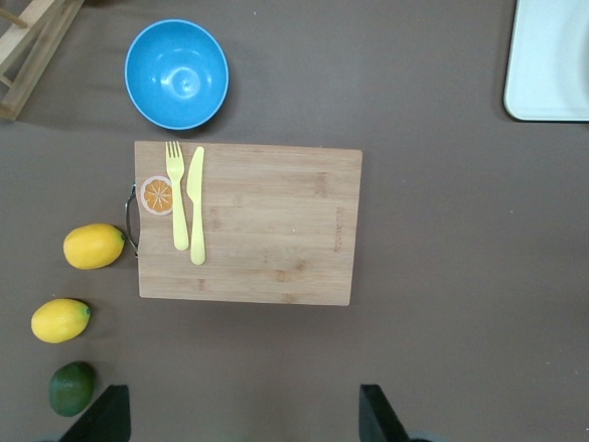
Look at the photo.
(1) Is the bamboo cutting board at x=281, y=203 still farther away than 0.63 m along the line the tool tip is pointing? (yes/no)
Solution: no
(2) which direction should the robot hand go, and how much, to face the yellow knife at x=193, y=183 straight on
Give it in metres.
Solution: left by 0.102, up by 0.117
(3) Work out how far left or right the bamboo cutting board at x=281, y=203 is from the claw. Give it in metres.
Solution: right by 0.026
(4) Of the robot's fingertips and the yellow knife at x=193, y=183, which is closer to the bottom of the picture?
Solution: the robot's fingertips
